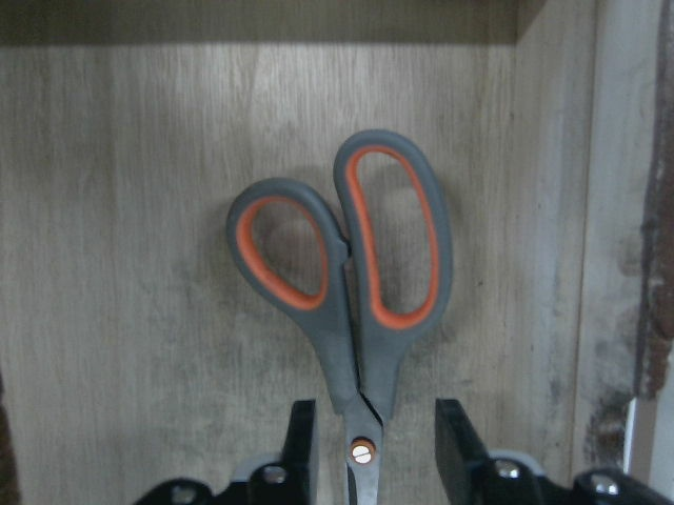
Looking down the gripper's axis, the fingertips are behind the scissors by 3.7 centimeters.
The horizontal offset in the image from the tool tip to the scissors is 0.3 centimeters to the left.
